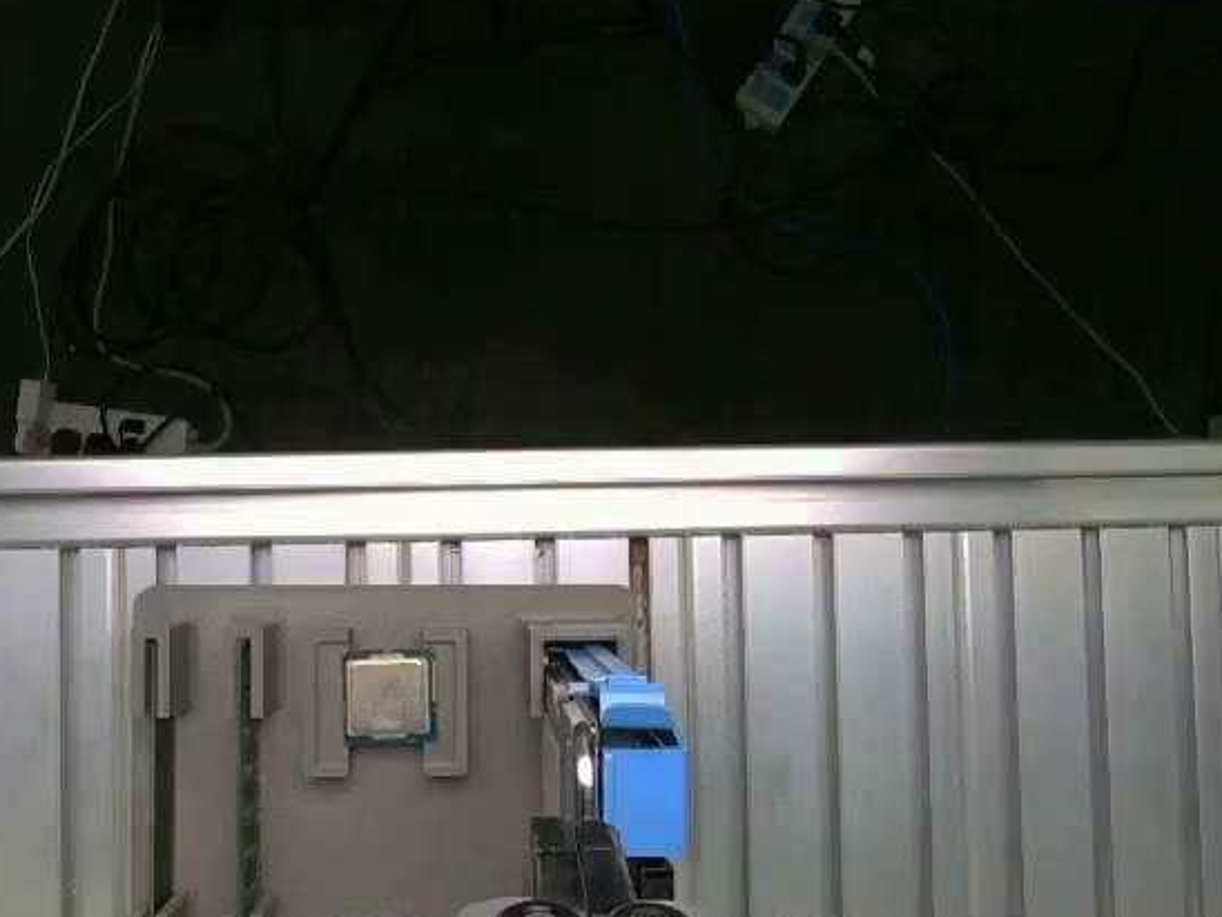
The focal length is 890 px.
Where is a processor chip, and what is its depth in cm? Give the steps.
Pixel: (391, 706)
Edge pixels: (388, 651), (391, 741)
Size in the image = sqrt((391 - 388)^2 + (741 - 651)^2) = 90 px
Actual size ≈ 3.5 cm
Depth = focal length * actual size / size in the image = 890 * 3.5 / 90 = 34.6 cm
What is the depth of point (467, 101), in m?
1.22
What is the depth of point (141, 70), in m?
1.22
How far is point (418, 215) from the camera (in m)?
1.21
